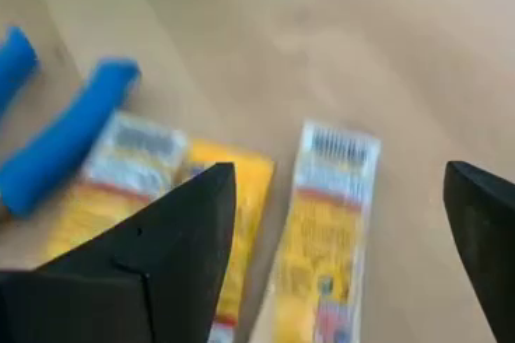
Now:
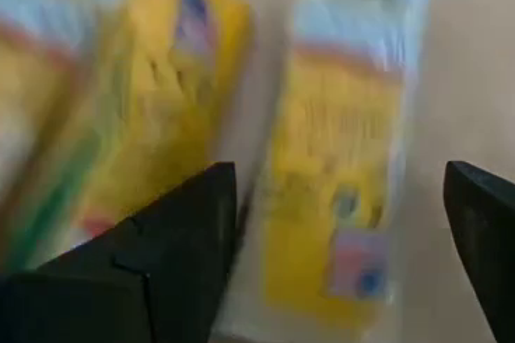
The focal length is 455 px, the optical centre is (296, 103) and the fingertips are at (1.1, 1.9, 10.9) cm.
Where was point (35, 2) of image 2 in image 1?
[133, 170]
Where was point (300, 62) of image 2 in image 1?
[300, 199]
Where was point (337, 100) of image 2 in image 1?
[322, 222]
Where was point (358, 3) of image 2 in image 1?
[335, 164]
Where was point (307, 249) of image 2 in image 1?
[301, 315]
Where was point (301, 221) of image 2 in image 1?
[298, 296]
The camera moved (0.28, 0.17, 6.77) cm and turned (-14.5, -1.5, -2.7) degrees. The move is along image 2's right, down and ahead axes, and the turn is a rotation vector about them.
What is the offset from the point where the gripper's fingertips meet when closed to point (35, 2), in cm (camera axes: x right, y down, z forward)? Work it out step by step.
In image 1: (133, 170)
Lens distortion: small
Corrected for the turn = (133, 170) rotated by (14.5, 1.5, 2.7) degrees = (147, 47)
Disparity in x = 147 - 35 = 112 px
Pixels from centre = 147 - 296 = -149 px
Depth = (focal length * move right - pixels from centre * move ahead) / disparity = (455 * 0.28 - (-149) * 6.77) / 112 = (127.4 - (-1008.73)) / 112 = 1136.13 / 112 = 10.1 cm
Right of the camera = (x - centre x) * depth / focal length = (35 - 296) * 10.1 / 455 = -5.8 cm
Down from the camera = (y - centre y) * depth / focal length = (2 - 103) * 10.1 / 455 = -2.2 cm
Offset = (right, down, depth) - fingertips = (-5.8, -2.2, 10.1) - (1.1, 1.9, 10.9) = (-6.9, -4.1, -0.8) cm
Would the fingertips close on that exact spot? no
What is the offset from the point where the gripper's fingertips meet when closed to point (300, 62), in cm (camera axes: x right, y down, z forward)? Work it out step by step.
In image 1: (300, 199)
Lens distortion: small
Corrected for the turn = (300, 199) rotated by (14.5, 1.5, 2.7) degrees = (310, 83)
Disparity in y = 83 - 62 = 21 px
Pixels from centre = 83 - 103 = -20 px
Depth = (focal length * move down - pixels from centre * move ahead) / disparity = (455 * 0.17 - (-20) * 6.77) / 21 = (77.35 - (-135.4)) / 21 = 212.75 / 21 = 10.1 cm
Right of the camera = (x - centre x) * depth / focal length = (300 - 296) * 10.1 / 455 = 0.1 cm
Down from the camera = (y - centre y) * depth / focal length = (62 - 103) * 10.1 / 455 = -0.9 cm
Offset = (right, down, depth) - fingertips = (0.1, -0.9, 10.1) - (1.1, 1.9, 10.9) = (-1.0, -2.8, -0.8) cm
Would the fingertips close on that exact spot? no
